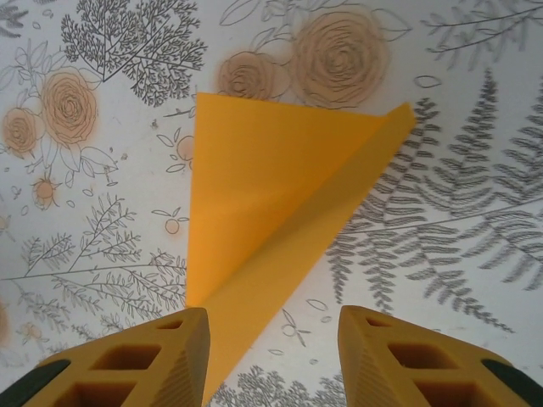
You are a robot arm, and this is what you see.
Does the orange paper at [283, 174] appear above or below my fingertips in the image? above
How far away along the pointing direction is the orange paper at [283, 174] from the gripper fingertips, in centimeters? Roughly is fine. 7
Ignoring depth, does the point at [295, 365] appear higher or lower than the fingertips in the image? lower
